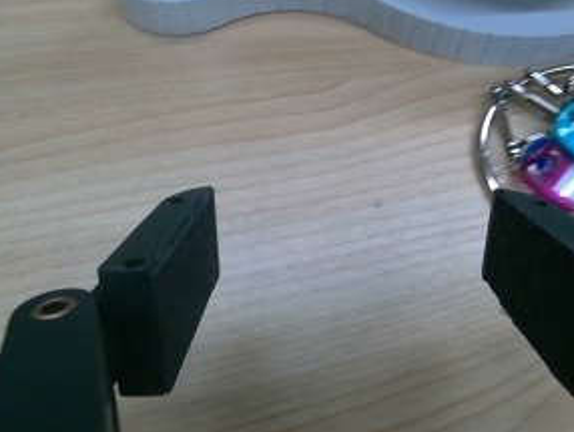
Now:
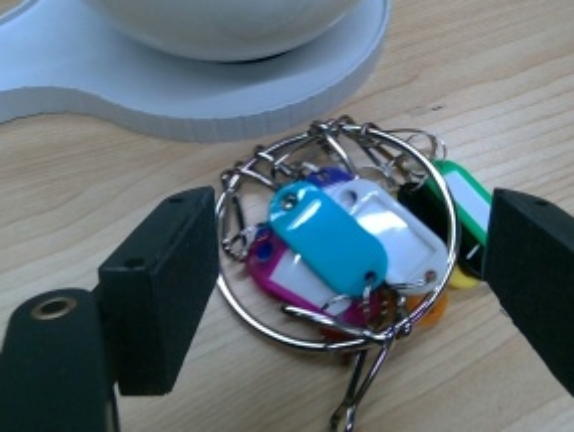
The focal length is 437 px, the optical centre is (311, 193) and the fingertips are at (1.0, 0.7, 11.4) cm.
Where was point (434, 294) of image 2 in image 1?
out of view
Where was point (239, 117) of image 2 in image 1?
[514, 37]
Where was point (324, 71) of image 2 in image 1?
out of view
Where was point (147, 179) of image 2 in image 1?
[405, 84]
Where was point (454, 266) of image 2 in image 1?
out of view
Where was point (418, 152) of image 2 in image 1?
out of view
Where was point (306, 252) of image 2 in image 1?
out of view
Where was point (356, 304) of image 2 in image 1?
out of view
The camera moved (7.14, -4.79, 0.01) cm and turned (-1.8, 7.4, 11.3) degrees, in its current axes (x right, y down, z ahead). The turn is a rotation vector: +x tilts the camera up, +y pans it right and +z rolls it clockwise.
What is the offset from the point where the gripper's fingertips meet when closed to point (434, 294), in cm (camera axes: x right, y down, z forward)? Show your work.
Same point in image 1: out of view, so can't triangulate
Depth by eye: about 13.7 cm
Right of the camera = (x - centre x) * depth / focal length = (434 - 311) * 13.7 / 437 = 3.9 cm
Down from the camera = (y - centre y) * depth / focal length = (294 - 193) * 13.7 / 437 = 3.2 cm
Offset = (right, down, depth) - fingertips = (3.9, 3.2, 13.7) - (1.0, 0.7, 11.4) = (2.9, 2.5, 2.3) cm
If I closed now, would that point be between the fingertips? no
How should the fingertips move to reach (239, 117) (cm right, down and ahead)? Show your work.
Same point in image 1: (514, 37)
Lens distortion: small
Without the rotation = (514, 37) rotated by (1.8, -7.4, -11.3) degrees = (417, -2)
Disparity in x = 417 - 239 = 178 px
Pixels from centre = 417 - 311 = 106 px
Depth = (focal length * move right - pixels from centre * move ahead) / disparity = (437 * 7.14 - 106 * 0.01) / 178 = (3120.18 - 1.06) / 178 = 3119.12 / 178 = 17.5 cm
Right of the camera = (x - centre x) * depth / focal length = (239 - 311) * 17.5 / 437 = -2.9 cm
Down from the camera = (y - centre y) * depth / focal length = (117 - 193) * 17.5 / 437 = -3.0 cm
Offset = (right, down, depth) - fingertips = (-2.9, -3.0, 17.5) - (1.0, 0.7, 11.4) = (-3.9, -3.7, 6.1) cm
If I closed now, would that point be between the fingertips? no
